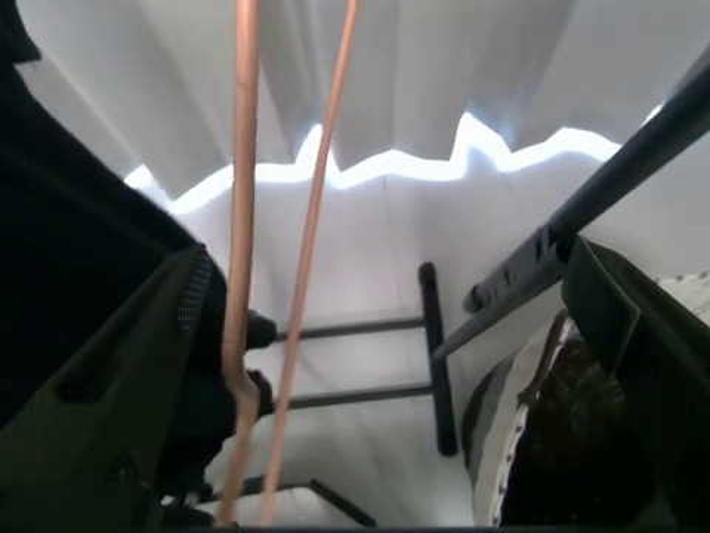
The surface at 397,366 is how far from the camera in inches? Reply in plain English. Somewhere near 41.4 inches.
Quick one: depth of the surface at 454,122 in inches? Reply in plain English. Close to 40.9 inches.
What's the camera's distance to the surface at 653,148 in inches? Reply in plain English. Around 8.8 inches.
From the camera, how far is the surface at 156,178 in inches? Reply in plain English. That's 43.0 inches.
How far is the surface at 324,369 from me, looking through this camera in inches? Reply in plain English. I'd estimate 41.4 inches.
